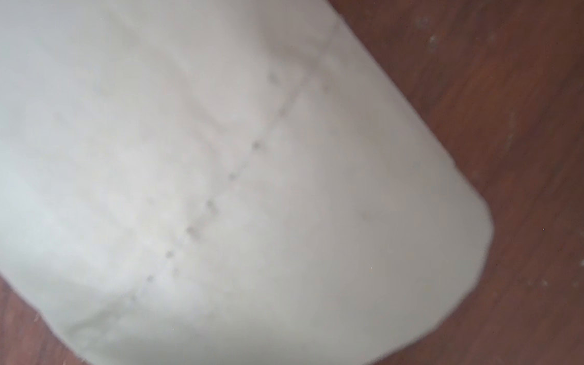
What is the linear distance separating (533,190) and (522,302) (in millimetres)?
28

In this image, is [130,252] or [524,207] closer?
[130,252]

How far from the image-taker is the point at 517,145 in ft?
0.290

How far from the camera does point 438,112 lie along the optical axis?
85 millimetres

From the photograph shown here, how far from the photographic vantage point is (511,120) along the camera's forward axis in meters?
0.087

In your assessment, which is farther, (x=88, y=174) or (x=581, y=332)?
(x=581, y=332)

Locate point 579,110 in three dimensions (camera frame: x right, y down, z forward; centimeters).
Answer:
(6.3, -1.4, 8.8)

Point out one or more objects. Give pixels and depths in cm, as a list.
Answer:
- cream sleeve (136,155): 4.9 cm

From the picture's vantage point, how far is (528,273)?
0.095 metres

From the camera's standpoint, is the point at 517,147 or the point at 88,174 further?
the point at 517,147

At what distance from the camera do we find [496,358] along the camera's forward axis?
0.327 ft

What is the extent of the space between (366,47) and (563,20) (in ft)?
0.134

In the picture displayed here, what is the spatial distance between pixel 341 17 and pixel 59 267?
0.072 metres

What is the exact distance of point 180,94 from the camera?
0.171 ft

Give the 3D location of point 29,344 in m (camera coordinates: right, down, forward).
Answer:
(-0.074, 0.042, 0.085)

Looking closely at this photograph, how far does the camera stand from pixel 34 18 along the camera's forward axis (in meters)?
0.047

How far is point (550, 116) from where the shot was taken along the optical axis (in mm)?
88

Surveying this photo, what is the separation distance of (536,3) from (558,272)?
0.060 meters
